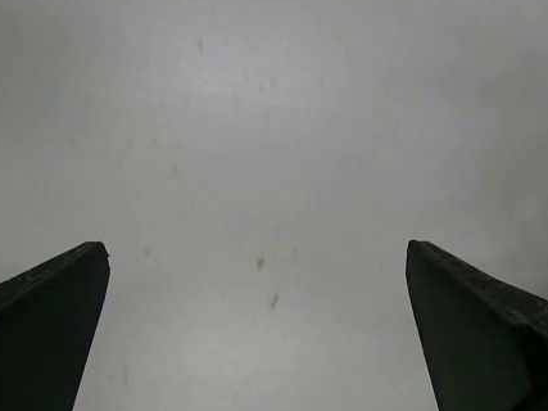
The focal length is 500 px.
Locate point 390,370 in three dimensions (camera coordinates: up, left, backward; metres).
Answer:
(-0.119, -0.085, -0.365)

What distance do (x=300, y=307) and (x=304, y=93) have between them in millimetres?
138

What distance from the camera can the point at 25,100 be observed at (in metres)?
0.252

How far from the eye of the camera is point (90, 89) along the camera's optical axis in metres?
0.265

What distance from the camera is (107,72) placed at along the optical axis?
10.53 inches

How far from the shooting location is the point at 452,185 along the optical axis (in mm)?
374

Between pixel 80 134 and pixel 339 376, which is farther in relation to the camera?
pixel 339 376

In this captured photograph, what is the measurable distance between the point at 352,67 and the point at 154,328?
0.205 meters

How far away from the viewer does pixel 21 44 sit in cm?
24.9

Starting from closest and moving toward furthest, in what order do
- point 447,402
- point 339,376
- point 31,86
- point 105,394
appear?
point 447,402
point 31,86
point 105,394
point 339,376

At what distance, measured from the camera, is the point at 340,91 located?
0.328m

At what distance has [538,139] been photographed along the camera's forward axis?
0.407m

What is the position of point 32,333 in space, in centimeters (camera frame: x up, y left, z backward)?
(-2.7, 5.1, -10.6)

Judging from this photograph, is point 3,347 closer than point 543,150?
Yes

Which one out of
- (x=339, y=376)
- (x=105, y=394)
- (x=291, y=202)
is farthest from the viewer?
(x=339, y=376)

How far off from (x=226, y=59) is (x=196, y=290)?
0.138 m

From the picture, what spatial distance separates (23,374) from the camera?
0.337ft

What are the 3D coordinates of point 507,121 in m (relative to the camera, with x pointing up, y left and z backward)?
(0.066, -0.183, -0.391)

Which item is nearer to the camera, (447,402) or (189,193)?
(447,402)

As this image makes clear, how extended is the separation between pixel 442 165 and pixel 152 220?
0.700 feet

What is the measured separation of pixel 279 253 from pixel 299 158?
2.43 inches

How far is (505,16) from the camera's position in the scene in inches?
14.99

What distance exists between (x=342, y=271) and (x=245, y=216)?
80 millimetres
